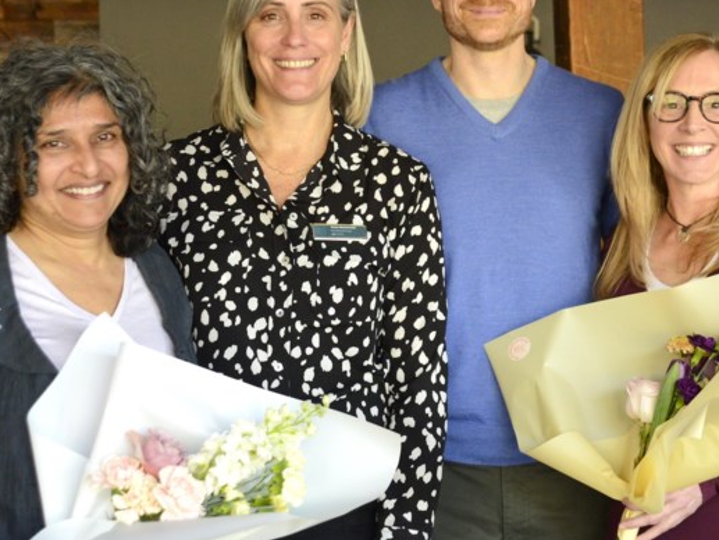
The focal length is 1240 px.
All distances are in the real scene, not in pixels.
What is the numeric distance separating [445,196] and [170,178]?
57 centimetres

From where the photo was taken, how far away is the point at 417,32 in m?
5.41

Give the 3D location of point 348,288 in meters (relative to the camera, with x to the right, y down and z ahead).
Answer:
(-0.02, 0.03, 2.28)

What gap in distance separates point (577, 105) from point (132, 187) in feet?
3.40

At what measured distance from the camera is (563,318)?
7.48 ft

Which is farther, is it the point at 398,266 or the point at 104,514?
the point at 398,266

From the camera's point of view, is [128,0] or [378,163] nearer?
[378,163]

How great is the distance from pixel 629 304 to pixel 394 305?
0.43 m

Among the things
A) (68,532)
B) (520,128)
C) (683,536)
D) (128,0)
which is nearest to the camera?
(68,532)

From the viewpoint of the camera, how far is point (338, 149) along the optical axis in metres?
2.40

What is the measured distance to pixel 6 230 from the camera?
6.65 feet

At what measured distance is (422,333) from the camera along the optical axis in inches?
91.7

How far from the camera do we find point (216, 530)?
69.6 inches

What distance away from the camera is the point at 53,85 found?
6.69 feet

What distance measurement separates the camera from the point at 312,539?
2.24 metres

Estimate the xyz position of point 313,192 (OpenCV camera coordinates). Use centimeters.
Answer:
(-9, -14, 233)

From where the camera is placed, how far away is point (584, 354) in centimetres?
227

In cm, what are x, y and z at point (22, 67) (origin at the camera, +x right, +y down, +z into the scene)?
(-55, -33, 205)

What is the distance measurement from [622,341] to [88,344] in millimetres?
963

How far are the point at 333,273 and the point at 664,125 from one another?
704 mm

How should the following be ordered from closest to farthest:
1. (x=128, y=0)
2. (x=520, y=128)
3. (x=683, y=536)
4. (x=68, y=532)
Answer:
(x=68, y=532), (x=683, y=536), (x=520, y=128), (x=128, y=0)

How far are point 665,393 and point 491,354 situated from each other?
15.7 inches

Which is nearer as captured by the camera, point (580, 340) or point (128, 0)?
point (580, 340)
